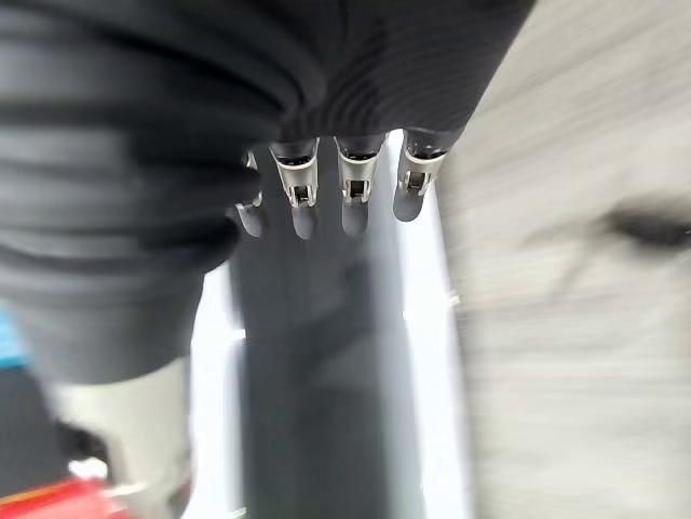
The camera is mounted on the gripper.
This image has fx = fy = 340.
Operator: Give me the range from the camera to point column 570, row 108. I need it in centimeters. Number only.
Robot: 55.4
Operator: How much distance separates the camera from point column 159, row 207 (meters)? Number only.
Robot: 0.047
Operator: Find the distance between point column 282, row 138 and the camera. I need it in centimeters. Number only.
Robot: 8.4
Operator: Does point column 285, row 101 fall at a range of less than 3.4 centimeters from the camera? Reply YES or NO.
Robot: NO
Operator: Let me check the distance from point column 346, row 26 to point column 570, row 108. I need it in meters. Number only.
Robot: 0.678
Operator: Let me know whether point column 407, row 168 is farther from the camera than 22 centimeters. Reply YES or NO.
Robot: NO
